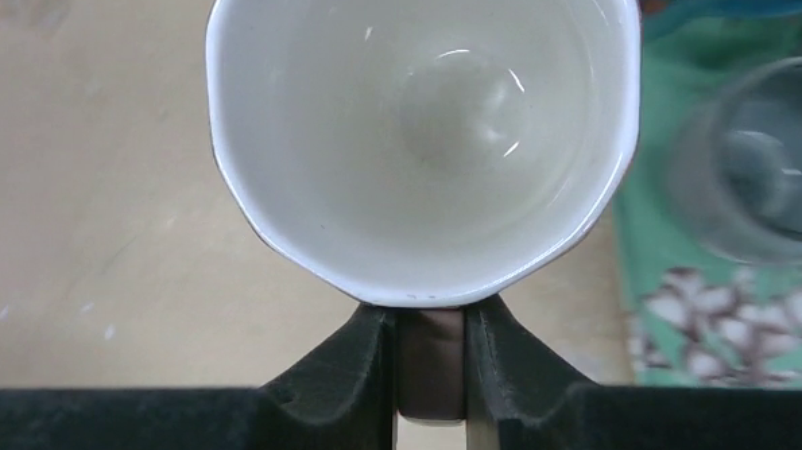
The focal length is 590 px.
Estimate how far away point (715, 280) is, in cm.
32.3
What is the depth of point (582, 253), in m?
0.33
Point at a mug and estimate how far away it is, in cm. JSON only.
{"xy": [422, 28], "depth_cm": 13.6}
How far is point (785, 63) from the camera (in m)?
0.24
